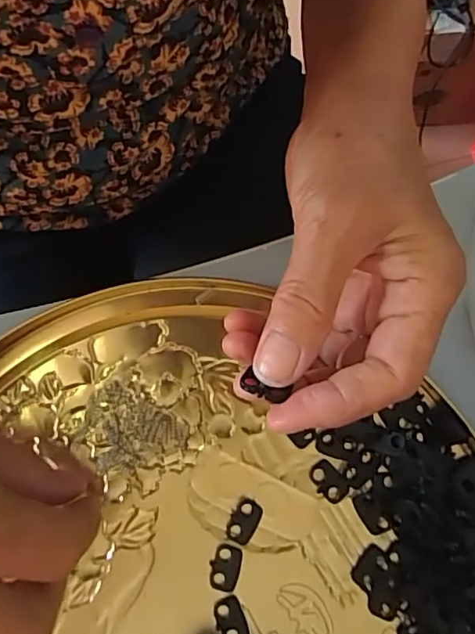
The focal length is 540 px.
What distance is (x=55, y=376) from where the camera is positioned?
0.267 m

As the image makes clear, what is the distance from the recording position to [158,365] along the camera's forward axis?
0.878 feet

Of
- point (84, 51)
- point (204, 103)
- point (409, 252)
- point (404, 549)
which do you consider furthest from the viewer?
point (204, 103)

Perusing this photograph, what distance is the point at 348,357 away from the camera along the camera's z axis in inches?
8.50

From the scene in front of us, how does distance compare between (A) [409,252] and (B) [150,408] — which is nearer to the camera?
(A) [409,252]

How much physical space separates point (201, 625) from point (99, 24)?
0.269 m

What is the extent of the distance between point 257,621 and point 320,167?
0.199 meters

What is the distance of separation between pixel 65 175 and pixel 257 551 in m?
0.227

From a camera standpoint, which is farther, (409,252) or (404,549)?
(404,549)

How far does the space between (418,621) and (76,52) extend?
29.5cm

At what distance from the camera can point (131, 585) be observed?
10.10 inches

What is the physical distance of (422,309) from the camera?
18.8 centimetres

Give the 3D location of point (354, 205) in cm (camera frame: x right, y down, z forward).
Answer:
(4.0, -3.9, 18.5)

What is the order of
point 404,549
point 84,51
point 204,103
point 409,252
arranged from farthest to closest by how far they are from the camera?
point 204,103 > point 404,549 > point 84,51 > point 409,252

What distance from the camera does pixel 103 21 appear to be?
218 mm

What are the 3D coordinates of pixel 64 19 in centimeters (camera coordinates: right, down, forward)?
(-7.3, -12.6, 21.5)

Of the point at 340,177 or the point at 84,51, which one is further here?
the point at 84,51

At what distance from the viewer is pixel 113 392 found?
26.4cm

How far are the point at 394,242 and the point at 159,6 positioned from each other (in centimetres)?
14.1

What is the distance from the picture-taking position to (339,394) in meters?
0.189

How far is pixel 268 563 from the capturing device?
0.851ft

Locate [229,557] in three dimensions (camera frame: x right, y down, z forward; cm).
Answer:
(-0.4, 10.7, 25.9)
